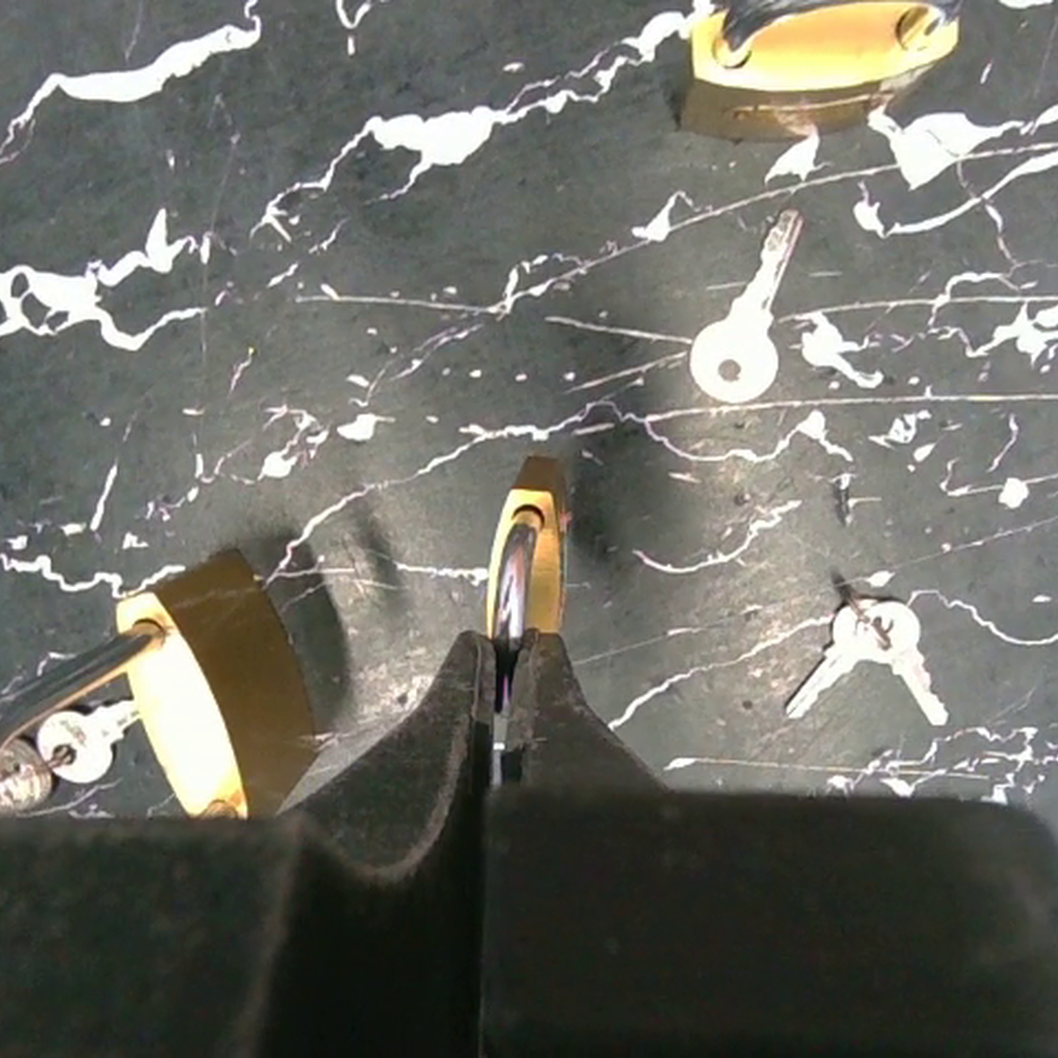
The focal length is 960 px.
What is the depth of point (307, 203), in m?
0.218
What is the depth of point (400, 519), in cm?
23.0
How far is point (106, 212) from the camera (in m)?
0.221
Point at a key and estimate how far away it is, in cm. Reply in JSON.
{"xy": [732, 351], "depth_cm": 21.9}
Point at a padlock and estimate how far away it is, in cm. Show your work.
Location: (803, 65)
Edges: (691, 70), (924, 70)
Size in pixels = 924 - 691 = 233 px
Actual size ~ 4.2 cm
Distance from the camera = focal length * actual size / size in pixels = 960 * 4.2 / 233 = 17.3 cm
